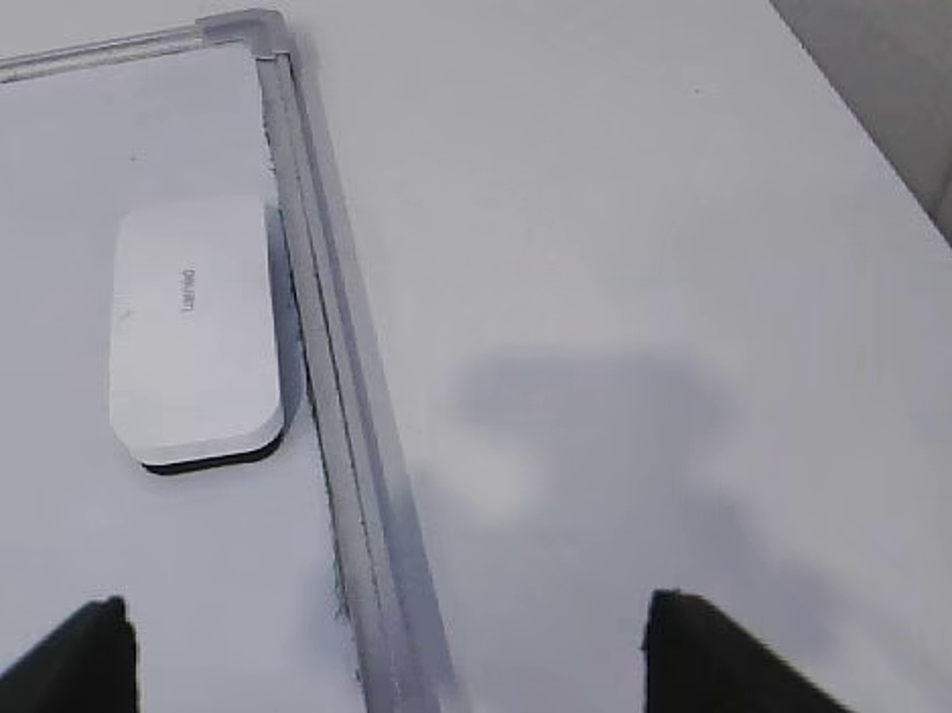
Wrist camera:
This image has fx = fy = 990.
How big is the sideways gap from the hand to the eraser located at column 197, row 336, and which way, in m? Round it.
0.07 metres to the left to line up with the eraser located at column 197, row 336.

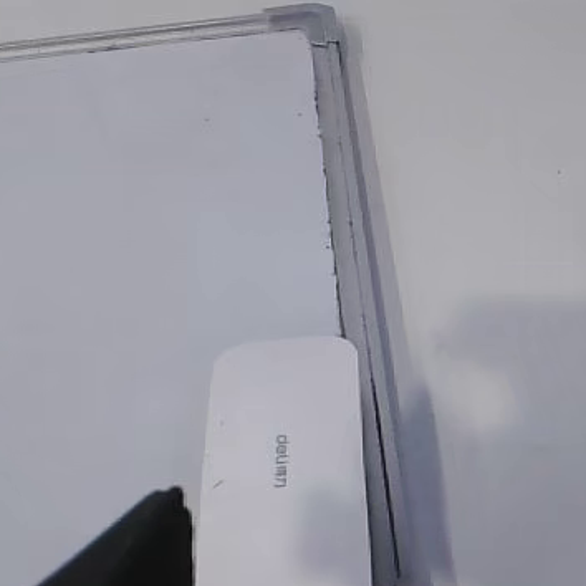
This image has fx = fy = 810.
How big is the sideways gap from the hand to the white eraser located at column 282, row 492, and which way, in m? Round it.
0.04 metres to the left to line up with the white eraser located at column 282, row 492.

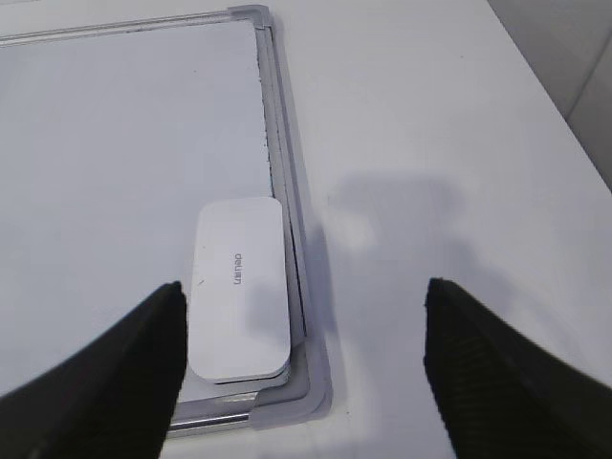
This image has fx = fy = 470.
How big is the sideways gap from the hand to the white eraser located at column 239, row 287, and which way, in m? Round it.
0.04 metres to the left to line up with the white eraser located at column 239, row 287.

